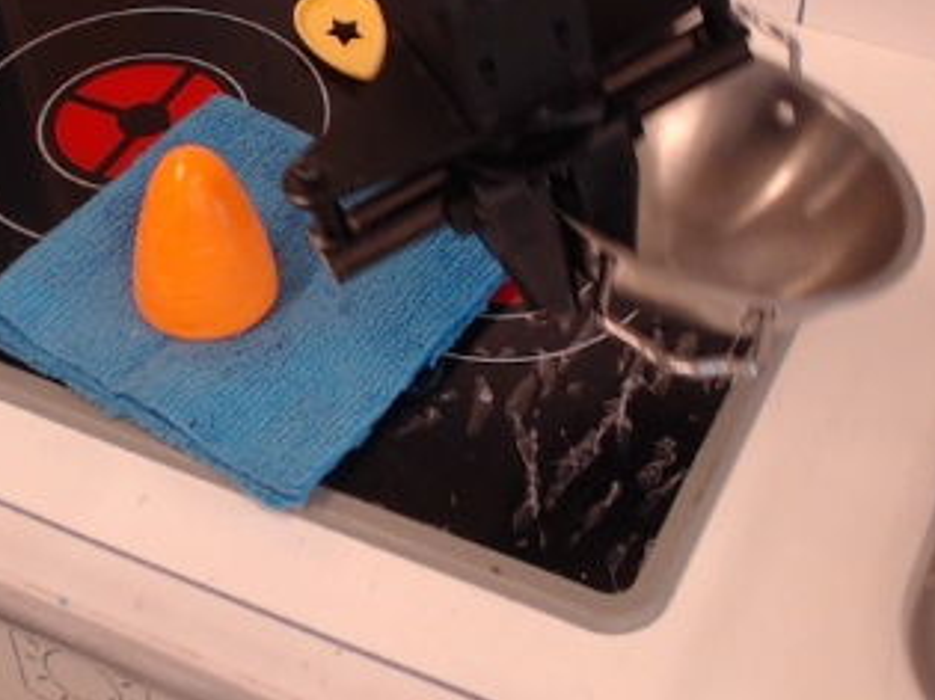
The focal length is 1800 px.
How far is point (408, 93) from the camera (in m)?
0.365
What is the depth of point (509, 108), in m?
0.354
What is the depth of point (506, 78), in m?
0.348
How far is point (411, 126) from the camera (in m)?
0.359
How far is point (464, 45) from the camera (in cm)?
33.7
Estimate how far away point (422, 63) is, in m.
0.368
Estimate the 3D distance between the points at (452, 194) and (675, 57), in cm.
5.6
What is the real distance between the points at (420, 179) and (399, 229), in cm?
1.2
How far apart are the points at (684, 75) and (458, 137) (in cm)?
5.8
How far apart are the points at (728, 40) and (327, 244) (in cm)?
9.5
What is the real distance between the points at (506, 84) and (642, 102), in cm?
4.4
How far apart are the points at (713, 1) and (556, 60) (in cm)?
4.4
